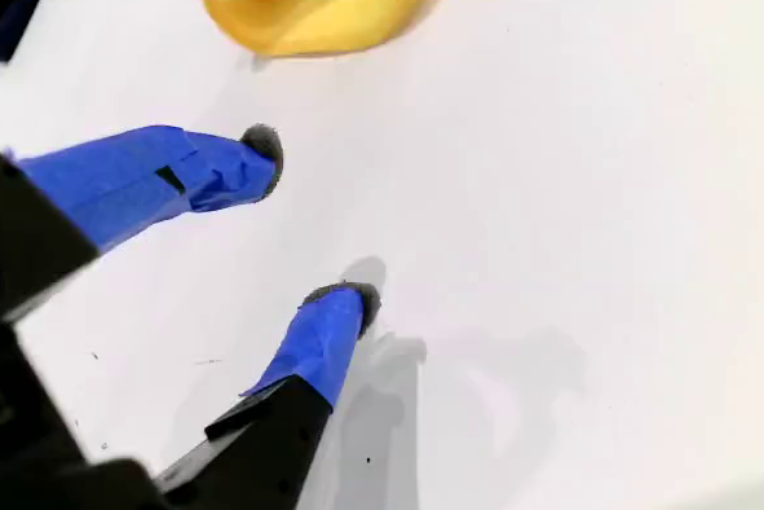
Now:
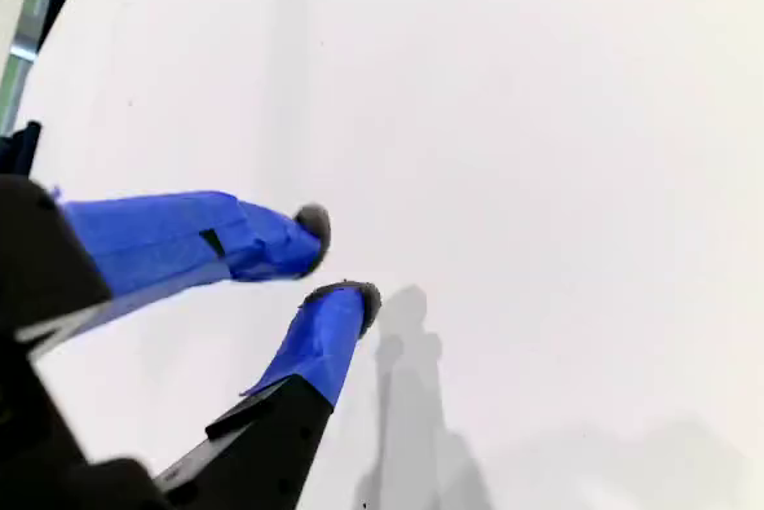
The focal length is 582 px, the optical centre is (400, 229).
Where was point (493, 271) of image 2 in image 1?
[609, 301]
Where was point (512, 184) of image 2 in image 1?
[674, 215]
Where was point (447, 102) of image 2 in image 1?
[626, 74]
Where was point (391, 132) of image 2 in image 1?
[538, 77]
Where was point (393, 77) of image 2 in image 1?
[566, 8]
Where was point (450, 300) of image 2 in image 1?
[544, 306]
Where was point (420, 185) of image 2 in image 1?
[554, 158]
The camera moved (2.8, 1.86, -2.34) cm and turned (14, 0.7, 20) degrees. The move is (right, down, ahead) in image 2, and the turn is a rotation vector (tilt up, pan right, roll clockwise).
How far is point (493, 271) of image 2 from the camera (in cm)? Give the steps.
Match in image 1: (609, 301)
Lens distortion: small
Corrected for the turn = (609, 301) rotated by (-14, -0.7, -20) degrees = (648, 369)
Shift in x = 648 − 493 = 155 px
Pixels from centre = 648 − 400 = 248 px
Depth = (focal length × move right − pixels from centre × move ahead) ÷ shift = (582 × 2.8 − 248 × (-2.34)) ÷ 155 = (1629.6 − (-580.32)) ÷ 155 = 2209.92 ÷ 155 = 14.3 cm
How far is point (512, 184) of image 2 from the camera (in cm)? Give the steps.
Match in image 1: (674, 215)
Lens distortion: small
Corrected for the turn = (674, 215) rotated by (-14, -0.7, -20) degrees = (670, 263)
Shift in x = 670 − 512 = 158 px
Pixels from centre = 670 − 400 = 270 px
Depth = (focal length × move right − pixels from centre × move ahead) ÷ shift = (582 × 2.8 − 270 × (-2.34)) ÷ 158 = (1629.6 − (-631.8)) ÷ 158 = 2261.4 ÷ 158 = 14.3 cm
